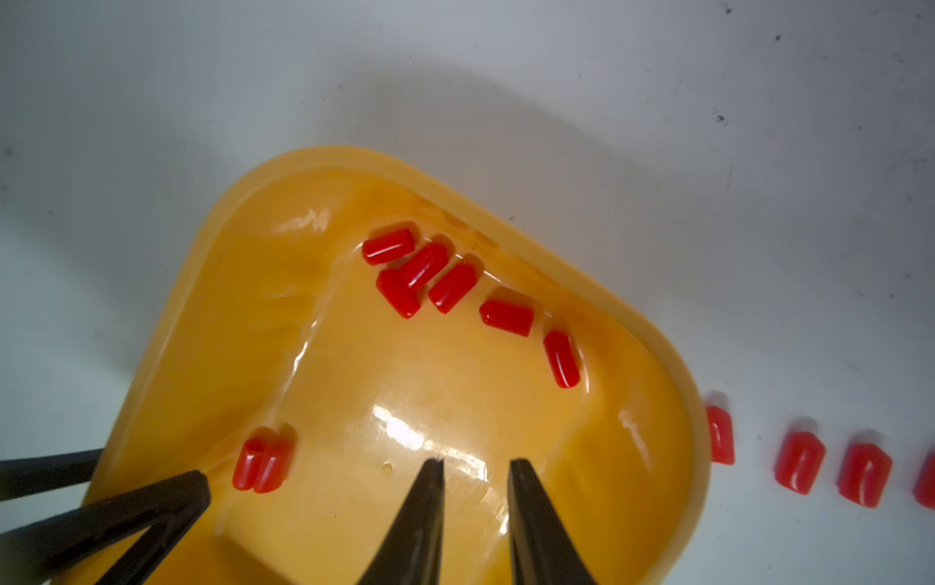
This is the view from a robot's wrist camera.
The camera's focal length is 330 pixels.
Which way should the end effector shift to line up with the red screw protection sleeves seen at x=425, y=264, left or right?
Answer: Going by the photo, left.
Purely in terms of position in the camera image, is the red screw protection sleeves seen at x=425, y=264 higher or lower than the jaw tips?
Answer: The red screw protection sleeves seen at x=425, y=264 is higher in the camera image.
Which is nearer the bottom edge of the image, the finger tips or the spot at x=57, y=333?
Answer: The finger tips are nearer the bottom of the image than the spot at x=57, y=333.
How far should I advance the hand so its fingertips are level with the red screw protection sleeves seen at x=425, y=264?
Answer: Something like 0.074 metres.
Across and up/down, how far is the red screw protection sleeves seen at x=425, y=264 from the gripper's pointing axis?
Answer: Move 0.020 metres to the left and 0.032 metres up.
